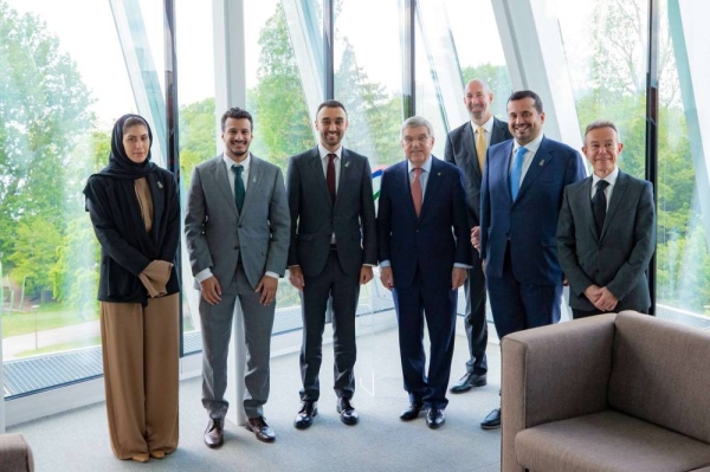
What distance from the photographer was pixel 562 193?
4.09 metres

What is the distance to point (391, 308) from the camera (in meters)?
6.47

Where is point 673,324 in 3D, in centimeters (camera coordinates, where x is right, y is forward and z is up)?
(134, 321, -37)

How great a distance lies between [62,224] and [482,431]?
9.56 ft

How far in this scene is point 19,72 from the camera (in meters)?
4.60

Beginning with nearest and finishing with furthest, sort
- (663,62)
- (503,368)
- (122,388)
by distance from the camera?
(503,368) → (122,388) → (663,62)

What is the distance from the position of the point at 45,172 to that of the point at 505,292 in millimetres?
2919

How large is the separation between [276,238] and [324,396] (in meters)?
1.31

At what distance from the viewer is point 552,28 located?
17.1ft

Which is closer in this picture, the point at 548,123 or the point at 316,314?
the point at 316,314

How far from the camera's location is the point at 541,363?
10.4 feet

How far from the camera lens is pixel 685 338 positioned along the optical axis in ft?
10.2

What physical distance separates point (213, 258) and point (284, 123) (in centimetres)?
262

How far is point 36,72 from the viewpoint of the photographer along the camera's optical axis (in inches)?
185

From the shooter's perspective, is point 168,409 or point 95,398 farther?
point 95,398

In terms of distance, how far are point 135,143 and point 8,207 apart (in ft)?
4.27

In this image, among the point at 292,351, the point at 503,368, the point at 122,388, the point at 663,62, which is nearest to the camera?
the point at 503,368

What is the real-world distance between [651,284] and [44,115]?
13.1 ft

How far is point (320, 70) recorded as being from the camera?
21.4 ft

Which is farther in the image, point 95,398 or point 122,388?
point 95,398

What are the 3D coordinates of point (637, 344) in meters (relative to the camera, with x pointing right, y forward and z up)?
(1.20, 3.28, -0.46)

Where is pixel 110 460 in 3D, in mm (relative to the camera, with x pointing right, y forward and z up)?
(-1266, 3975, -1164)

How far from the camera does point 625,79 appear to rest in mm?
4926
